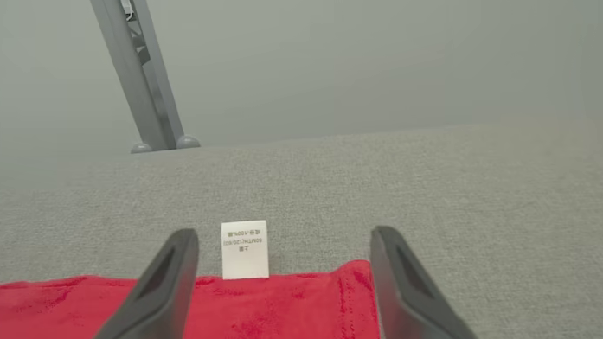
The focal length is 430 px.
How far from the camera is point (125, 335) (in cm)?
6.9

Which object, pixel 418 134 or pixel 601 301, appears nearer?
pixel 601 301

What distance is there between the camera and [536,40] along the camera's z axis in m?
0.595

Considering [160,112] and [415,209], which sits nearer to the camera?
[415,209]

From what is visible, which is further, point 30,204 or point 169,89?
point 169,89

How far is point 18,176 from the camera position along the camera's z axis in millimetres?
378

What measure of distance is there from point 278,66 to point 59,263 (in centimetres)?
43.9

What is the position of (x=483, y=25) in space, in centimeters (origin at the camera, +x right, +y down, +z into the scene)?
(23.7, -18.8, 58.7)

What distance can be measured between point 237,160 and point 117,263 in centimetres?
14.0

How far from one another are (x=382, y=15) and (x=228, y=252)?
46.1cm

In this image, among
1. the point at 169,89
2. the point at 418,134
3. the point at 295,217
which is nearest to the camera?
the point at 295,217

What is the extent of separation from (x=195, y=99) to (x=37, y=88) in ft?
0.787

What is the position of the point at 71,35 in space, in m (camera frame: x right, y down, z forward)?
(-0.323, -0.187, 0.597)

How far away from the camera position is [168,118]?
67.9cm

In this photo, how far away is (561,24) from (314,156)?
0.434 meters

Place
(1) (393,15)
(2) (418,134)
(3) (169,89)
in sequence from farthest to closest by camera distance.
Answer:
(3) (169,89), (1) (393,15), (2) (418,134)

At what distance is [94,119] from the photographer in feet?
2.186

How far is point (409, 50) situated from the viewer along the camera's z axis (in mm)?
608

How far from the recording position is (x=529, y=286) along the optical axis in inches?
8.69

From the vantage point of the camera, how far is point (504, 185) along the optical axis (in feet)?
0.979

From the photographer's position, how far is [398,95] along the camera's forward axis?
64.4 centimetres

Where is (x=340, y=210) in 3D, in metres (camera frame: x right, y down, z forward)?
(0.025, 0.028, 0.282)

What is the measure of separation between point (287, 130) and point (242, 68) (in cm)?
11.7
